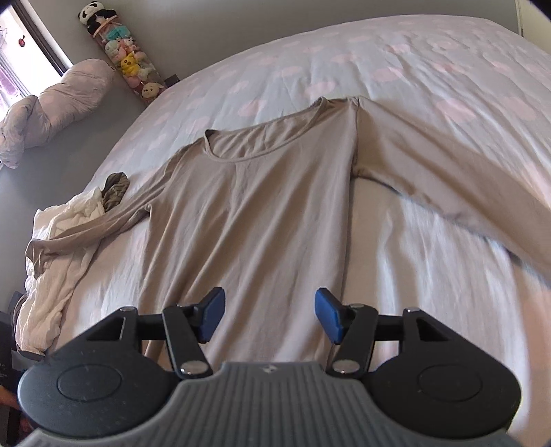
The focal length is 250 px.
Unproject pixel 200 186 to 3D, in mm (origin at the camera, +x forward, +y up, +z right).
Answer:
(416, 74, -117)

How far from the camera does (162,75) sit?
1821 mm

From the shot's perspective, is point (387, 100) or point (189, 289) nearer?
point (189, 289)

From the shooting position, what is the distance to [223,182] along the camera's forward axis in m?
0.397

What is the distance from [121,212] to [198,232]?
0.257 metres

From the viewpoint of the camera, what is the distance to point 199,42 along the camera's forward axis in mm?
1553

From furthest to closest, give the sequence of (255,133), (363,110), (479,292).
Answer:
(255,133) → (363,110) → (479,292)

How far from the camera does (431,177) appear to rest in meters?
0.250

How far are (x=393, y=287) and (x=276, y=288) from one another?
4.60 inches

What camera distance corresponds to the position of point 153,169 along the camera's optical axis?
0.548 meters

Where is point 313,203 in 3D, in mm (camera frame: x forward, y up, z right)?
(305, 34, 51)

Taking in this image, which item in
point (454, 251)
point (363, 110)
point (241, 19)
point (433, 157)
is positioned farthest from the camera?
point (241, 19)

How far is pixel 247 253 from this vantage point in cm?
30.0

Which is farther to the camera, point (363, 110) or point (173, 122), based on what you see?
point (173, 122)

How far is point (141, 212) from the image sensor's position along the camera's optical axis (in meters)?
0.438

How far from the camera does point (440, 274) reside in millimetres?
196

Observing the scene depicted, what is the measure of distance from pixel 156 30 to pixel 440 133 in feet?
7.209

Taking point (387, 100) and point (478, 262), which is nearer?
point (478, 262)

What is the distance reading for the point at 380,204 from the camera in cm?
26.7

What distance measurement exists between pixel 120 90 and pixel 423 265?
2307 mm

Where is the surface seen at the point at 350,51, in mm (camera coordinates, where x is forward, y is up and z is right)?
(555, 495, 219)

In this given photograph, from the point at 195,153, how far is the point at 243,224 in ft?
0.809

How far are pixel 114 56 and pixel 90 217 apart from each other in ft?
6.031
